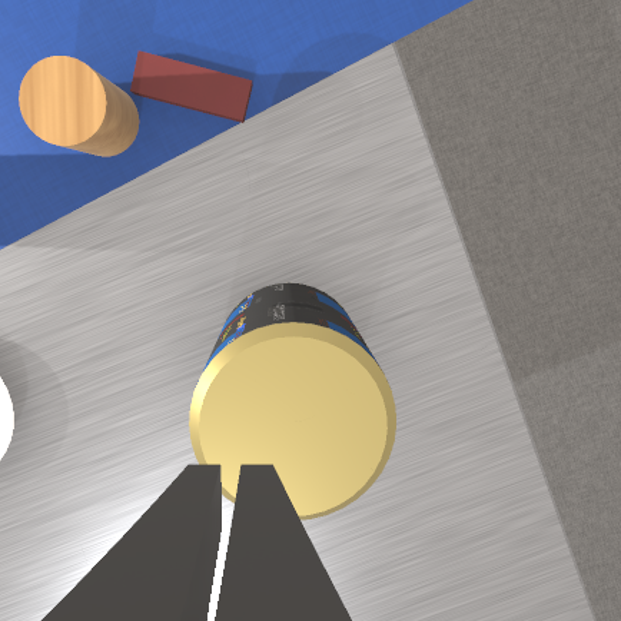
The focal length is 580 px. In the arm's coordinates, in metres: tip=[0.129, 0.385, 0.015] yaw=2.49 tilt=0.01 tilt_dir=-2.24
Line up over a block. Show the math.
Block: pixel (191, 86)
Where the gripper would land: (250, 384)
Gap right in the picture ≈ -0.033 m
Gap up in the picture ≈ 0.117 m
Picture right, in the arm's axes = (cos(yaw), sin(yaw)) = (cos(2.49), sin(2.49)) = (-0.795, 0.606)
Picture up, in the arm's axes = (-sin(yaw), cos(yaw)) = (-0.606, -0.795)
Move = gap right × picture right + gap up × picture up = -0.033 × (-0.795, 0.606) + 0.117 × (-0.606, -0.795) = (-0.045, -0.113) m
Target = tip + move = (0.129, 0.385) + (-0.045, -0.113) = (0.084, 0.272) m
Length of the move = √((-0.045)² + (-0.113)²) = 0.122 m
Lined up to begin with (within 0.02 m)? 0.122 ≥ 0.02, so no
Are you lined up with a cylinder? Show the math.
Cylinder: pixel (77, 108)
Where the gripper would land: (250, 384)
Gap right in the picture ≈ -0.072 m
Gap up in the picture ≈ 0.100 m
Picture right, in the arm's axes = (cos(yaw), sin(yaw)) = (cos(2.49), sin(2.49)) = (-0.795, 0.606)
Picture up, in the arm's axes = (-sin(yaw), cos(yaw)) = (-0.606, -0.795)
Move = gap right × picture right + gap up × picture up = -0.072 × (-0.795, 0.606) + 0.100 × (-0.606, -0.795) = (-0.003, -0.123) m
Target = tip + move = (0.129, 0.385) + (-0.003, -0.123) = (0.126, 0.262) m
Length of the move = √((-0.003)² + (-0.123)²) = 0.123 m
Lined up (within 0.02 m)? 0.123 ≥ 0.02, so no
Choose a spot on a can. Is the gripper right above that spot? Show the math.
Can: pixel (295, 399)
Where the gripper would land: (250, 384)
Gap right in the picture ≈ 0.016 m
Gap up in the picture ≈ -0.005 m
Picture right, in the arm's axes = (cos(yaw), sin(yaw)) = (cos(2.49), sin(2.49)) = (-0.795, 0.606)
Picture up, in the arm's axes = (-sin(yaw), cos(yaw)) = (-0.606, -0.795)
Move = gap right × picture right + gap up × picture up = 0.016 × (-0.795, 0.606) + (-0.005) × (-0.606, -0.795) = (-0.010, 0.014) m
Target = tip + move = (0.129, 0.385) + (-0.010, 0.014) = (0.119, 0.399) m
Length of the move = √((-0.010)² + 0.014²) = 0.017 m
Lined up (within 0.02 m)? 0.017 < 0.02, so yes
